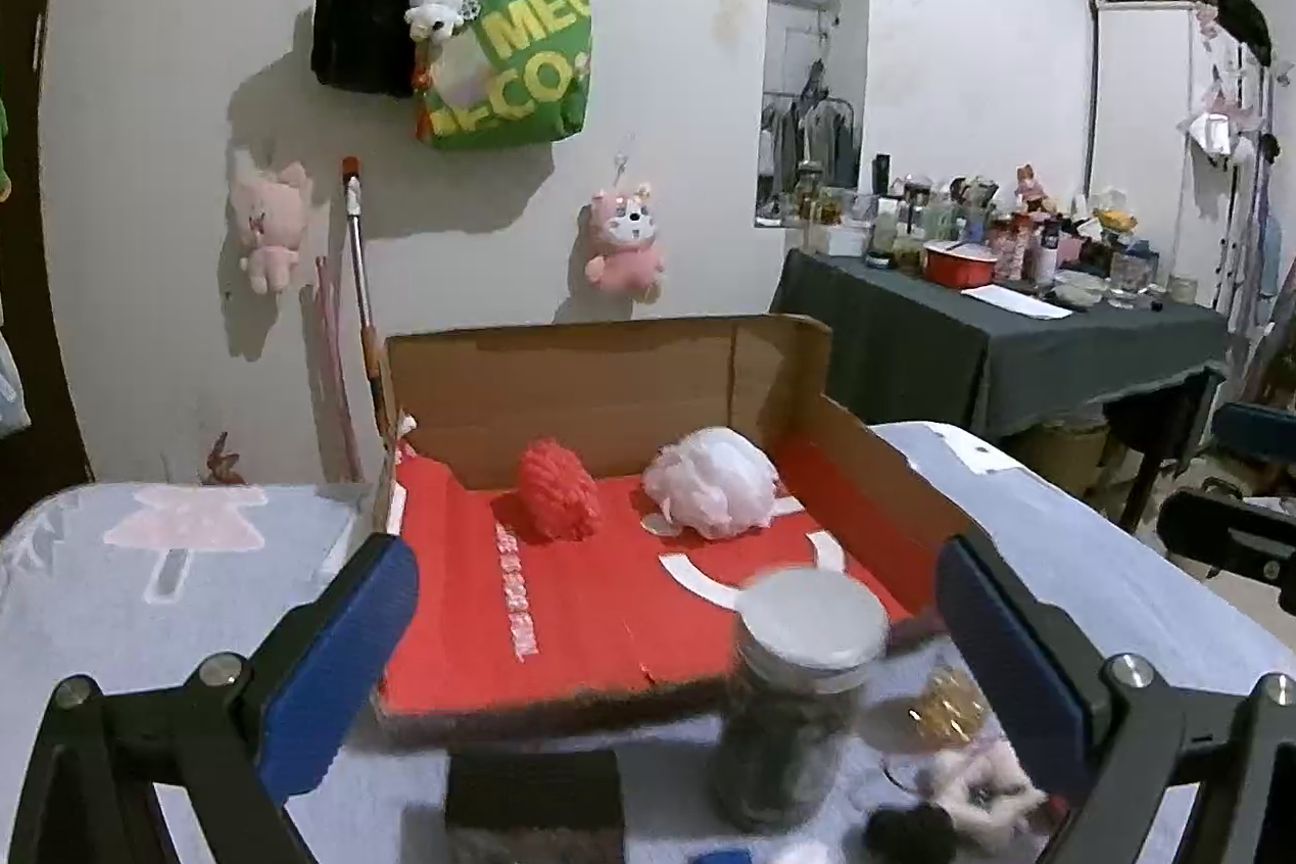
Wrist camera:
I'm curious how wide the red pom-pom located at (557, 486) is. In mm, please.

Approximately 52 millimeters

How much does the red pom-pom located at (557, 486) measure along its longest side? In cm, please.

Approximately 7.8 centimeters

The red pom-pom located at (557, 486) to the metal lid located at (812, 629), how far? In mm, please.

Approximately 259 millimeters

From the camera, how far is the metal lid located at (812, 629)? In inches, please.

Approximately 8.1 inches

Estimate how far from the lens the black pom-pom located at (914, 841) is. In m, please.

Approximately 0.198 meters

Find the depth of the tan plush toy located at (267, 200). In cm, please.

Approximately 101.4 centimeters

